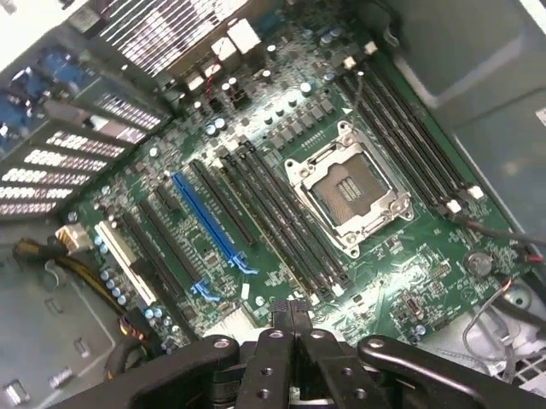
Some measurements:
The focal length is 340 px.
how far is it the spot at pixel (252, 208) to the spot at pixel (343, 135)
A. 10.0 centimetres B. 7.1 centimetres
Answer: A
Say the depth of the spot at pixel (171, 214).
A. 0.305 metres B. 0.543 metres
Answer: A
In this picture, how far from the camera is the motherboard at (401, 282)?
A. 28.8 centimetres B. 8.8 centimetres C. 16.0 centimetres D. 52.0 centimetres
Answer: A
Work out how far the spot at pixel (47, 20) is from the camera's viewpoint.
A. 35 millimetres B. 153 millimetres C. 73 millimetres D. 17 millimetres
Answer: B
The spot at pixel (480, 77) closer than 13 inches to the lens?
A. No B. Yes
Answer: B
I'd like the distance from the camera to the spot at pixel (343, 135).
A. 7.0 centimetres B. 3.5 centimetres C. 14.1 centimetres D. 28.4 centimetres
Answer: D
